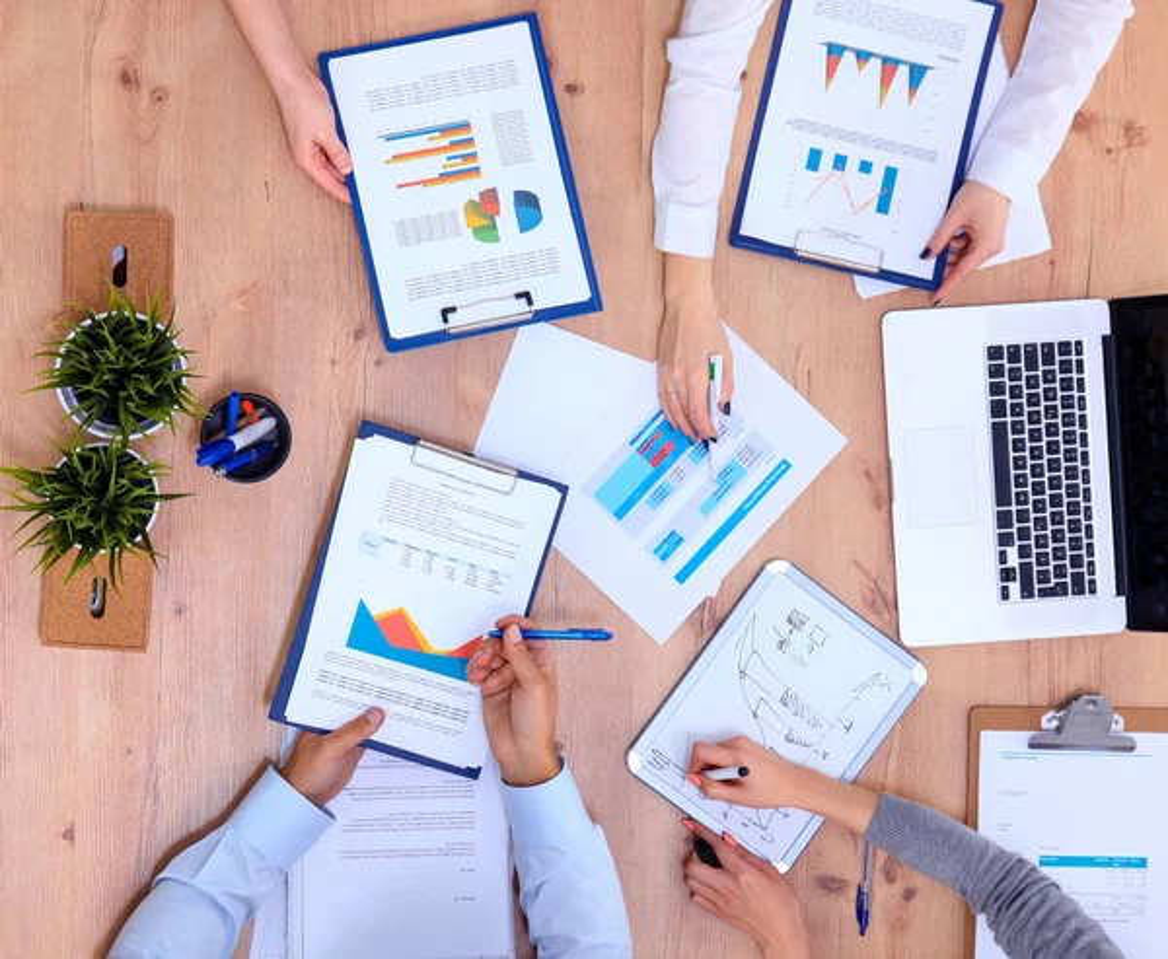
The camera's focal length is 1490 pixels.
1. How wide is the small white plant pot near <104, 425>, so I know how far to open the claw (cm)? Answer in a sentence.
Side to side, the width of the small white plant pot near <104, 425> is about 12.6 cm.
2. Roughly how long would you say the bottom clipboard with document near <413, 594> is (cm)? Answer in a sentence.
The longest side of the bottom clipboard with document near <413, 594> is approximately 32.0 cm.
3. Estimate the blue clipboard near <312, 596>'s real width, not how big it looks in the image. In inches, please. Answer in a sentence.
Width-wise, the blue clipboard near <312, 596> comes in at 10.5 in.
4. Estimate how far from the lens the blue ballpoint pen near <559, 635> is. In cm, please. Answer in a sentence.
The distance between the lens and the blue ballpoint pen near <559, 635> is 151.0 cm.
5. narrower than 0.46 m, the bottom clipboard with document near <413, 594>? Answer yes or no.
yes
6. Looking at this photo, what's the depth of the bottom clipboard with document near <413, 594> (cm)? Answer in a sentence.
Along the camera's viewing axis, the bottom clipboard with document near <413, 594> is 154.4 cm out.
